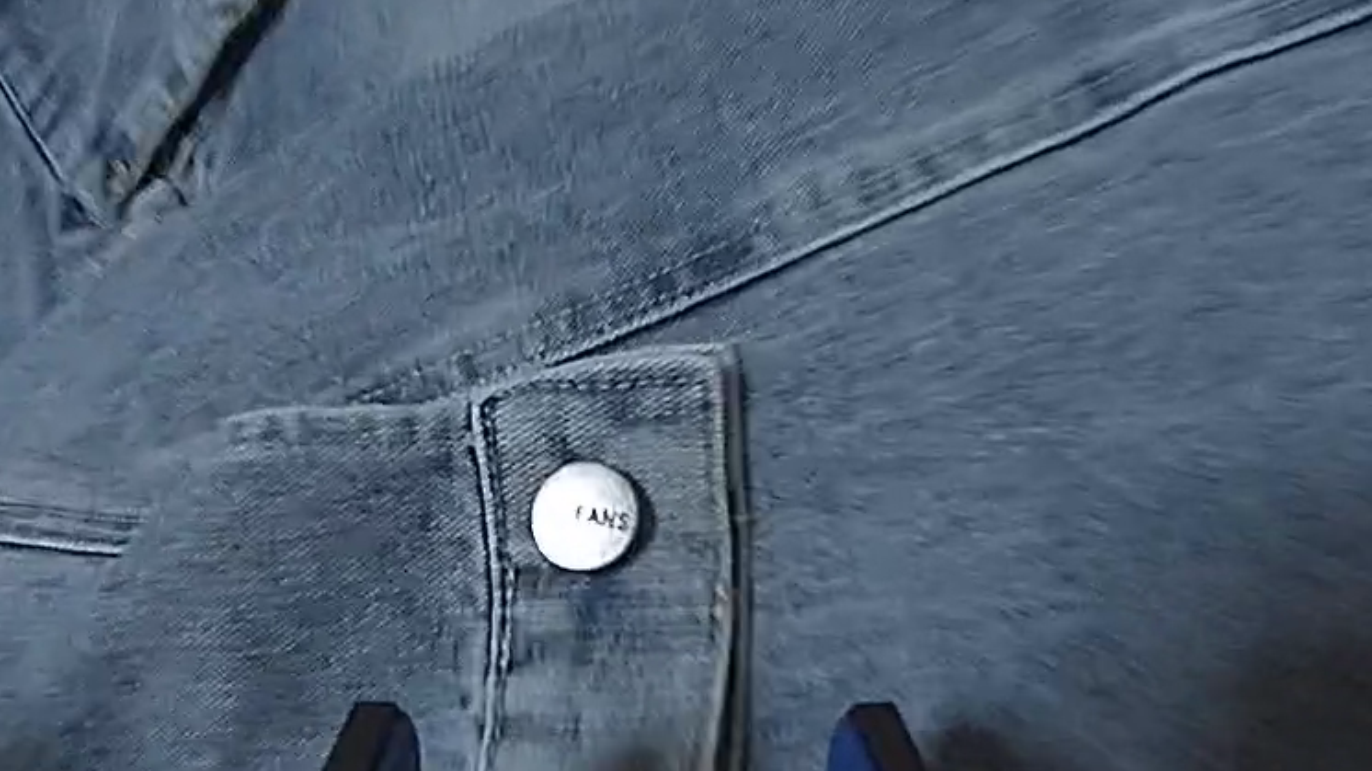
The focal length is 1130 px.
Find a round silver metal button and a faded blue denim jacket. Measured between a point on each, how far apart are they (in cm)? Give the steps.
Round silver metal button: at (585, 517), depth ≈ 17.4 cm
Faded blue denim jacket: at (946, 199), depth ≈ 16.7 cm
Offset in the image plane ≈ 7.4 cm
Depth offset = 17.4 - 16.7 = 0.7 cm
Distance = √(offset in the image plane² + depth offset²) = √(7.4² + 0.7²) = 7.4 cm
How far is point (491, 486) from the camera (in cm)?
18.4
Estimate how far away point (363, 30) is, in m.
0.227
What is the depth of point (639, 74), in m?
0.197
